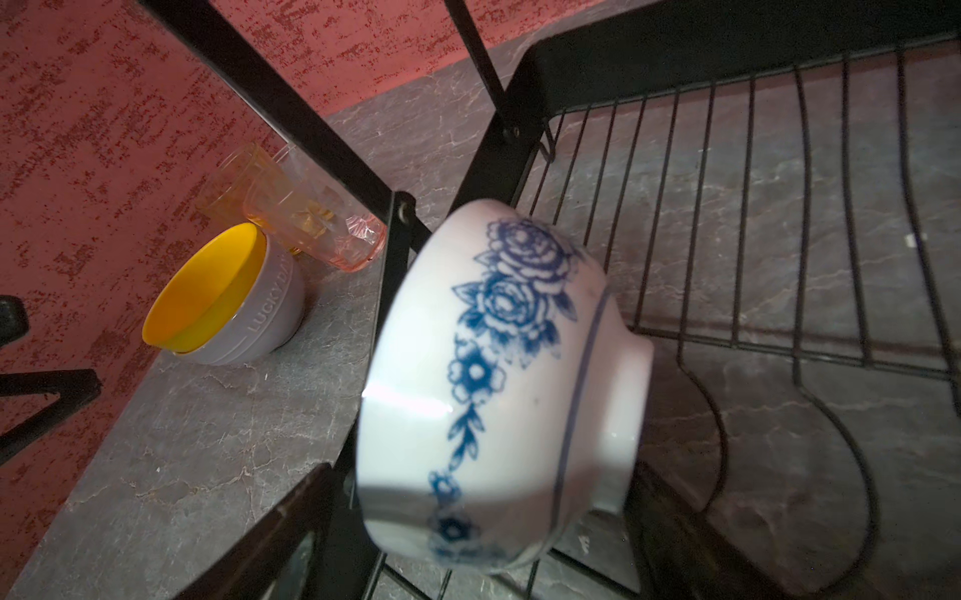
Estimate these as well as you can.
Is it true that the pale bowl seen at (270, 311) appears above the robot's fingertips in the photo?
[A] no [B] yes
B
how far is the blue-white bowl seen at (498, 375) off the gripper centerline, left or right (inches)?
right by 0.2 in
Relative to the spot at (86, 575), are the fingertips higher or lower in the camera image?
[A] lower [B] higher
B
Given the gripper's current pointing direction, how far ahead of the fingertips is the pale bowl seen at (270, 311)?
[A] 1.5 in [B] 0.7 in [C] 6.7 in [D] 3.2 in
C
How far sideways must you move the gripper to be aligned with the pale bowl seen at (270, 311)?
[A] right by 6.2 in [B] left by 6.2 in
B
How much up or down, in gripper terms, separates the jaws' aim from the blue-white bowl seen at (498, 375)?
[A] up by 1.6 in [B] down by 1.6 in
A
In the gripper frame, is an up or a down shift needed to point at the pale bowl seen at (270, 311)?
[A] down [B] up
A
